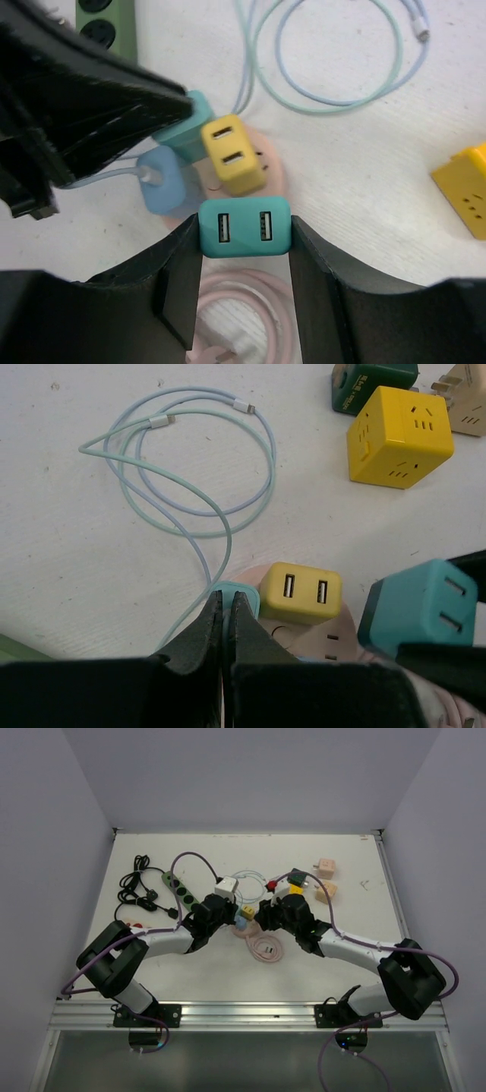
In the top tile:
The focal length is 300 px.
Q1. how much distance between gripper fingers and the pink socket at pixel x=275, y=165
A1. 105 millimeters

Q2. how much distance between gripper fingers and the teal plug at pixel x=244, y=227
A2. 21 millimeters

